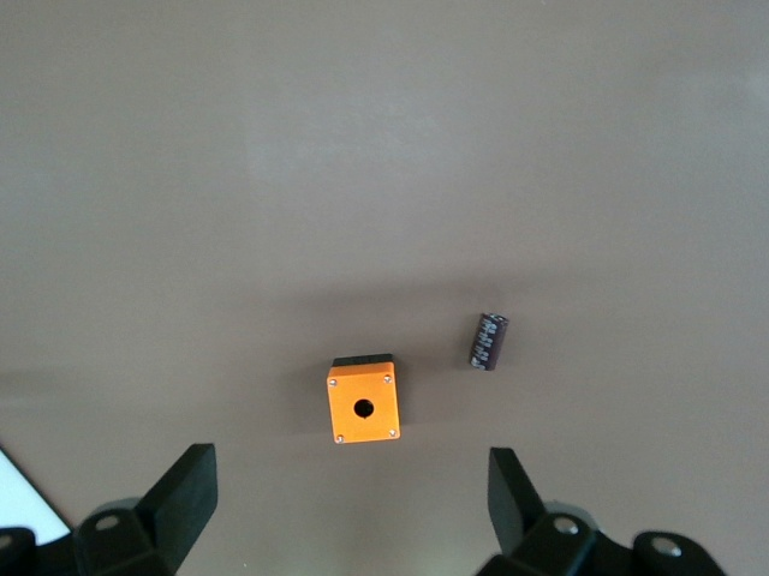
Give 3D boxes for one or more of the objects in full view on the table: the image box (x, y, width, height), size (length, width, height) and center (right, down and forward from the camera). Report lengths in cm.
- orange box: [327, 354, 73, 90], [8.4, 7.2, 6.3], [-2.2, 12.1, 53.2] cm
- black cylindrical capacitor: [470, 313, 39, 58], [6.3, 2.9, 2.5], [11.9, 6.1, 53.9] cm

